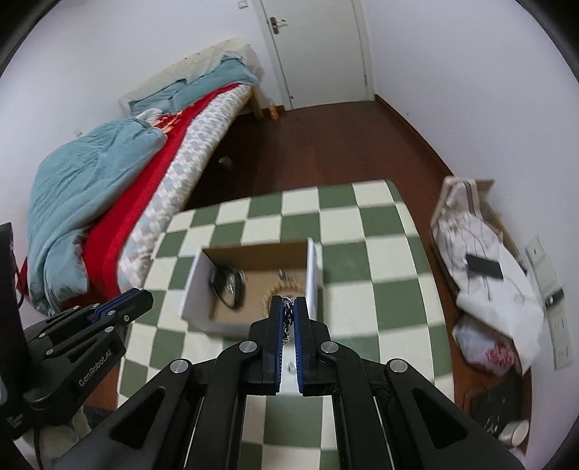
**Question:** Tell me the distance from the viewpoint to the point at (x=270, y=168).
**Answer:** Roughly 133 cm.

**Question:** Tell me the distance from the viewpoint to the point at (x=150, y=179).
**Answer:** Roughly 63 cm.

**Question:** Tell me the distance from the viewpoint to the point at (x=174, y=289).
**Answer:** Roughly 39 cm.

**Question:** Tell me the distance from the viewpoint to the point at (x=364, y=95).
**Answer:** Roughly 177 cm.

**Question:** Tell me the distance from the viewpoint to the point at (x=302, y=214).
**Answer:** Roughly 42 cm.

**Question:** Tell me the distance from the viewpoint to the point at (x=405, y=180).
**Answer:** Roughly 104 cm.

